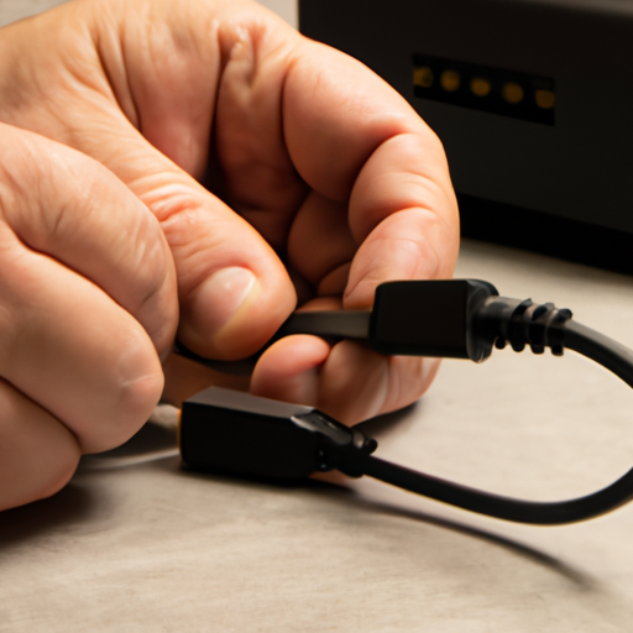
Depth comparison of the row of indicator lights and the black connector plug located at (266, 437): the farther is the row of indicator lights.
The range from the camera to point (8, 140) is 23.4 cm.
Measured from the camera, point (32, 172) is 23.3 cm away.
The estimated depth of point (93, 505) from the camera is 25.7 cm.
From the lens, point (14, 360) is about 23.4 cm away.
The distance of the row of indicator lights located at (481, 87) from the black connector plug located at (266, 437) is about 15.4 cm.
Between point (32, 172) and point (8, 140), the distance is 0.7 cm.
